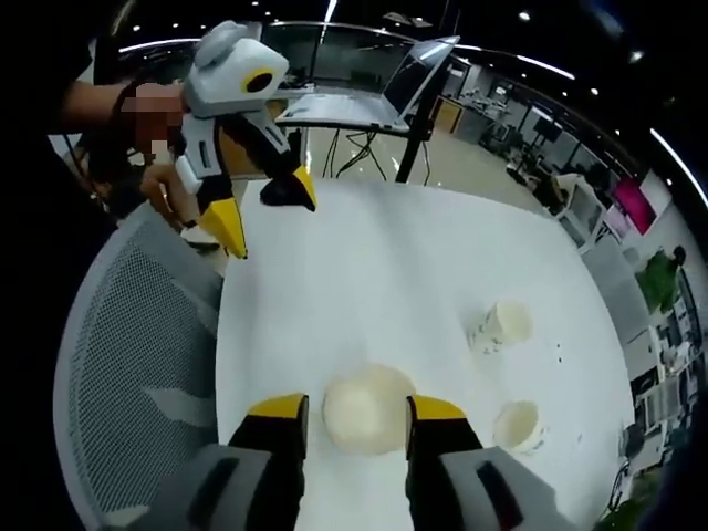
How much further from the lens than point (340, 267) is point (342, 207)?
0.085 meters
I'd like the distance from the camera to point (391, 116).
0.413 meters
How much more remote from the camera is point (373, 264) than point (328, 449)?
0.160 meters
